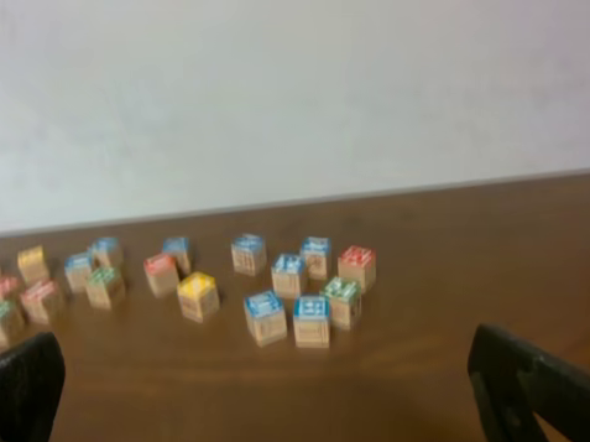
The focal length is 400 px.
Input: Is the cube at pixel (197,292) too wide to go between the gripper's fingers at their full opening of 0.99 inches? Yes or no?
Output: Yes
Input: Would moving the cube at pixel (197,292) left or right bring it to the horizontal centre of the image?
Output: right
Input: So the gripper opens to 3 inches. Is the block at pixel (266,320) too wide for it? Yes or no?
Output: No
